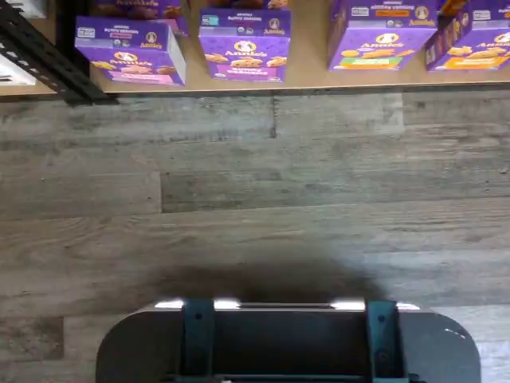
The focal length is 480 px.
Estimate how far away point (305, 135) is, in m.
0.988
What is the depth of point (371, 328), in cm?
61.0
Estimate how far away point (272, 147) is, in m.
0.986
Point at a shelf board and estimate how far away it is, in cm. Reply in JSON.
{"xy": [310, 78], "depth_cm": 92.9}
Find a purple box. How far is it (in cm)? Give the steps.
Location: (131, 52)
Edges: (78, 49), (182, 54)
Span in pixels = sqrt((182 - 78)^2 + (54 - 49)^2) = 104 px
Real span: about 17.2 cm
Distance = focal length * real span / span in pixels = 480 * 17.2 / 104 = 79.4 cm
